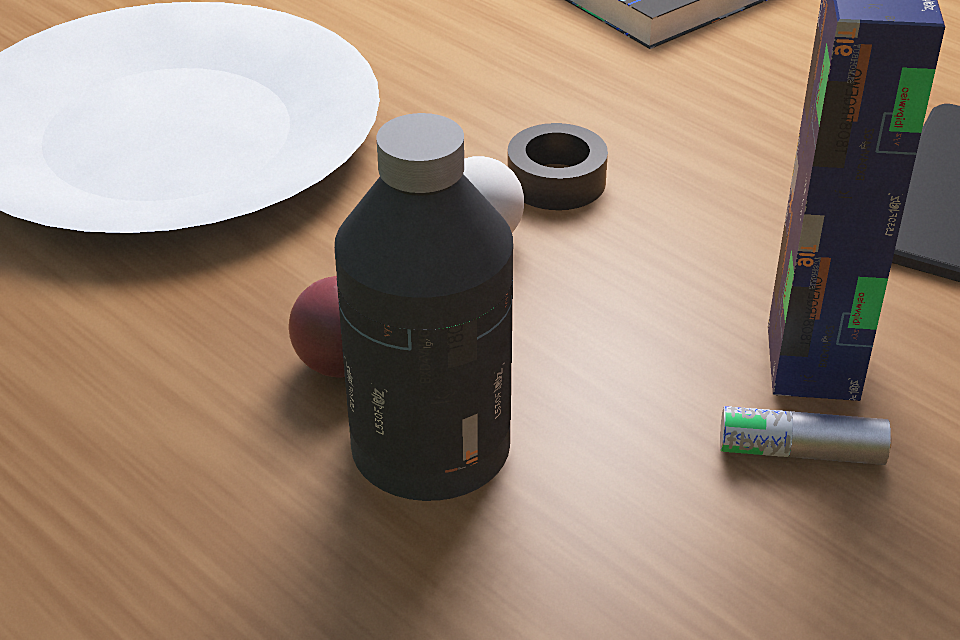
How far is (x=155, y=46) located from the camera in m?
0.819

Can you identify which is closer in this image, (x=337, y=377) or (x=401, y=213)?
(x=401, y=213)

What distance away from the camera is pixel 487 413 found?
0.548 meters

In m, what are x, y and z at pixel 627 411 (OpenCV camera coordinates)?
(0.061, 0.038, 0.603)

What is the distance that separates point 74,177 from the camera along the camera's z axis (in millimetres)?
729

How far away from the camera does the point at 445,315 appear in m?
0.506

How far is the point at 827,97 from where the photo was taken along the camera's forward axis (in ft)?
1.695

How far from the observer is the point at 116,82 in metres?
0.800

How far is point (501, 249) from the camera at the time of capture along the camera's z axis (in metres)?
0.514

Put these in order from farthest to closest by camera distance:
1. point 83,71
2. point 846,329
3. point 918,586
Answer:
1. point 83,71
2. point 846,329
3. point 918,586

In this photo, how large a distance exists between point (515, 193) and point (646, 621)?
22.8cm

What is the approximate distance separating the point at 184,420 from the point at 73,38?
31.1 cm

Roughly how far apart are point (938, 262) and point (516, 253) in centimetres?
19.5

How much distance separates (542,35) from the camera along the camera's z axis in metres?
0.848

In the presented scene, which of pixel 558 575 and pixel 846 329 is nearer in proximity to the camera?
pixel 558 575

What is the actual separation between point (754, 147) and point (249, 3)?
325 millimetres

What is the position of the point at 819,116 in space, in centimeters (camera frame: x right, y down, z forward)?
(12.3, -7.4, 52.6)
